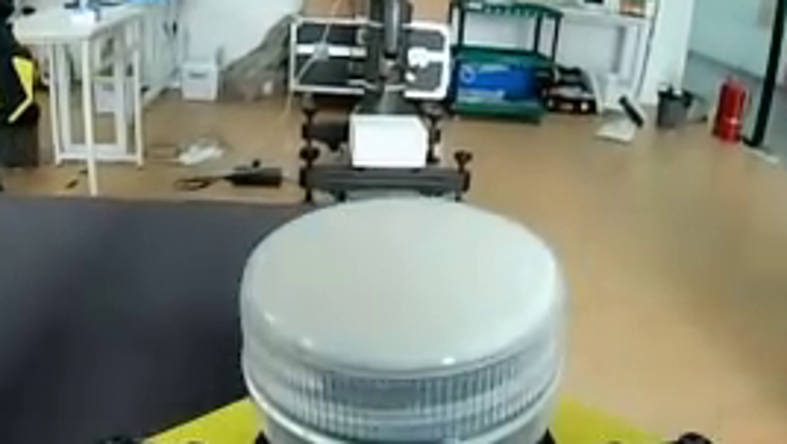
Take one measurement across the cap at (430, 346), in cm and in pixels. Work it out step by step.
Physical size ≈ 4.2 cm
Endpoints: (245, 346), (562, 346)
Apparent size = 562 - 245 = 317 px
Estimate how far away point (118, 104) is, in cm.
263.1
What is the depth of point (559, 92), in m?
4.249
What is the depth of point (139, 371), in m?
0.348
